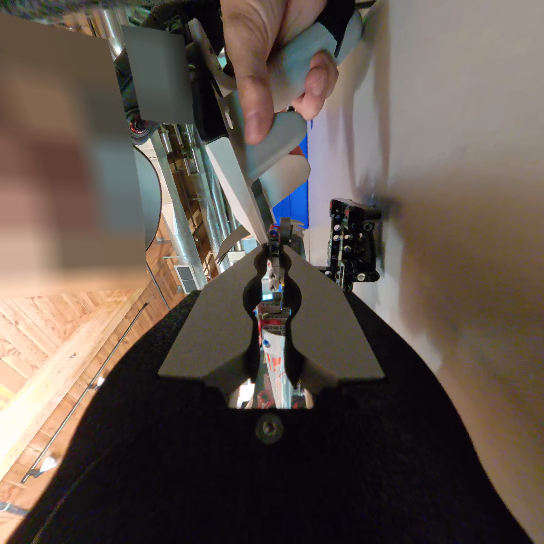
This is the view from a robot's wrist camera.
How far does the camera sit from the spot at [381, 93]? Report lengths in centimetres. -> About 13.5 centimetres from the camera.
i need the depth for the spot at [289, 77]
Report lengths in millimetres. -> 149 millimetres, roughly.
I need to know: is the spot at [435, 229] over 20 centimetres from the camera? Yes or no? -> No
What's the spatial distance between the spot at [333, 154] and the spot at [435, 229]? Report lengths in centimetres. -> approx 22.8 centimetres
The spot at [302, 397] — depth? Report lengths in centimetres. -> 12.0 centimetres or so.
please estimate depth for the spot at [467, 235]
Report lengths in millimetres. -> The camera is 77 millimetres from the spot at [467, 235].
